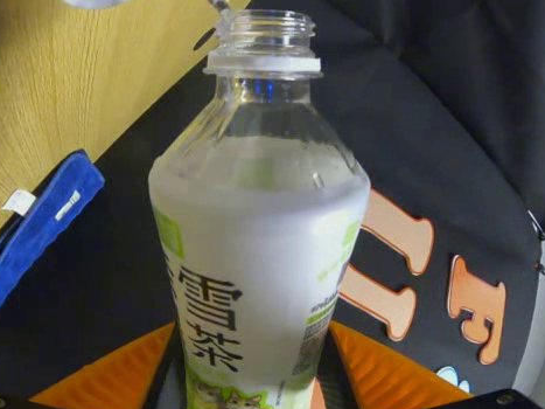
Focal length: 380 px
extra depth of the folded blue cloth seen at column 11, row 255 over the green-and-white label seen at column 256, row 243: 263 mm
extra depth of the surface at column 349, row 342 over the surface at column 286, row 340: 21 mm
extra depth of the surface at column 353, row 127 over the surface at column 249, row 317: 676 mm
